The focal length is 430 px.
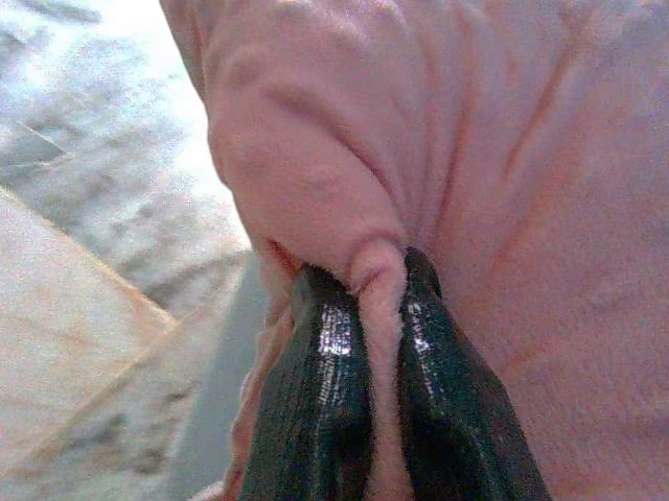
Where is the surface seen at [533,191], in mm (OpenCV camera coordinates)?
(48, -15, 107)

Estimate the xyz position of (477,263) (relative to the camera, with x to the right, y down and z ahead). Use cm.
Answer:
(3.2, 0.3, 10.1)

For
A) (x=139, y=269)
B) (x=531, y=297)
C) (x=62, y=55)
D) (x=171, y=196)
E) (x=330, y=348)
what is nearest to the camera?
(x=330, y=348)

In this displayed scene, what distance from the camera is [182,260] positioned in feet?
1.83

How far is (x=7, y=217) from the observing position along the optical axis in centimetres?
54.9

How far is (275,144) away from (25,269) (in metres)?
0.55

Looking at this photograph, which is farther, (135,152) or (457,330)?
(135,152)

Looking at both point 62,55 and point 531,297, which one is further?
point 62,55

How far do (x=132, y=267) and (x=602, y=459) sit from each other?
0.55 metres

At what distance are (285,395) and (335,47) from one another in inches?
2.84

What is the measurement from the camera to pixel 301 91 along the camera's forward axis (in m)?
0.09

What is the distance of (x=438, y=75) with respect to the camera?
0.11 metres

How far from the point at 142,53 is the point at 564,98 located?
98.1 cm

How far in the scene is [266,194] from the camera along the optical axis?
0.275ft

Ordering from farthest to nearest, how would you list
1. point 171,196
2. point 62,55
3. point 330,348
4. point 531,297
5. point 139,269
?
point 62,55 → point 171,196 → point 139,269 → point 531,297 → point 330,348

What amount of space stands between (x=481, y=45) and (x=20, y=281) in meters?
0.56

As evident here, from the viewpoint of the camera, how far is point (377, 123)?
9.2 cm

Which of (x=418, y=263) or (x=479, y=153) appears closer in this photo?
(x=418, y=263)

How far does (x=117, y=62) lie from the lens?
849 mm

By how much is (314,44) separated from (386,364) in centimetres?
6.9

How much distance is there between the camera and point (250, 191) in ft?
0.29

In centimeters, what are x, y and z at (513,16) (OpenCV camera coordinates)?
(4.8, -6.5, 11.9)

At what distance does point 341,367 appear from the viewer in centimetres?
6.1
